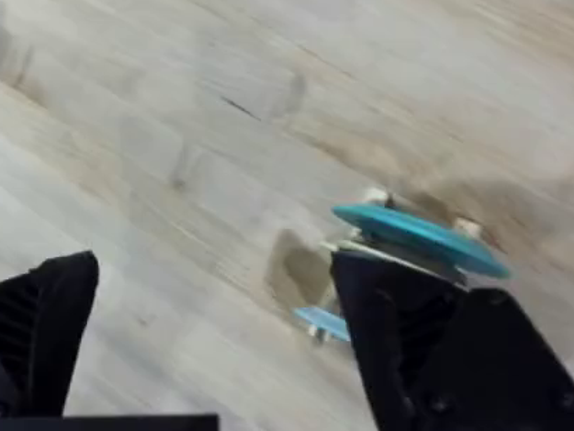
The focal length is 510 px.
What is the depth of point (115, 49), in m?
0.469
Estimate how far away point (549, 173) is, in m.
0.362
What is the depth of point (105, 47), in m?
0.472
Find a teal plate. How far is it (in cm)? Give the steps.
Pixel: (399, 228)
Edge pixels: (342, 206), (507, 268)
Size in the image = sqrt((507 - 342)^2 + (268 - 206)^2) = 176 px
Physical size: about 9.7 cm
Distance from the camera = focal length * physical size / size in the image = 510 * 9.7 / 176 = 28.1 cm
